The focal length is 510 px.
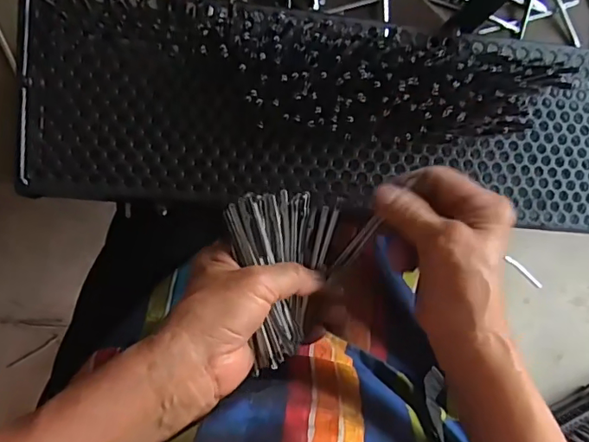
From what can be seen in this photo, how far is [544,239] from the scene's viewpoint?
1039 mm

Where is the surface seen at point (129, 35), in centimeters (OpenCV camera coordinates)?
(-11.2, -12.6, 37.0)

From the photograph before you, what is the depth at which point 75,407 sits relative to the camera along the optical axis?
272mm

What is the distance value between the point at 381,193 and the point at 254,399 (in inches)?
6.08

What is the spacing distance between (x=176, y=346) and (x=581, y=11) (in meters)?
0.492

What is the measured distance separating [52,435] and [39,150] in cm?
19.6

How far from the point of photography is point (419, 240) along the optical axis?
0.317 metres

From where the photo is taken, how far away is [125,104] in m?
0.372

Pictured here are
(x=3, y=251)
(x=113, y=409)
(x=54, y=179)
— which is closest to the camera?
(x=113, y=409)

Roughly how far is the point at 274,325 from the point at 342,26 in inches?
11.24

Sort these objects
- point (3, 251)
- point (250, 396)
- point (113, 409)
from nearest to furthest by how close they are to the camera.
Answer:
1. point (113, 409)
2. point (250, 396)
3. point (3, 251)

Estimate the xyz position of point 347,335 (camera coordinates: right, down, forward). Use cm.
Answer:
(4.9, 10.5, 45.4)

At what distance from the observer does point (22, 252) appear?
923 millimetres

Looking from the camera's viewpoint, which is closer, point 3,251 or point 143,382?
point 143,382

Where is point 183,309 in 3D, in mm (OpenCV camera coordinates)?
(-63, 52, 295)

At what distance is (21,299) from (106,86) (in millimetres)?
699

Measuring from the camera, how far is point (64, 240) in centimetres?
93.1

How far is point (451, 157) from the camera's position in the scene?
391mm

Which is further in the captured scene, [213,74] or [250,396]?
[213,74]

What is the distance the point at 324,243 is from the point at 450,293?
92 mm

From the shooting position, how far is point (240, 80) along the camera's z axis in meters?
0.373

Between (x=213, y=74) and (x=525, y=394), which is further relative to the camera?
(x=213, y=74)

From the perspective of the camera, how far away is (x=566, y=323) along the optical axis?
1038 mm
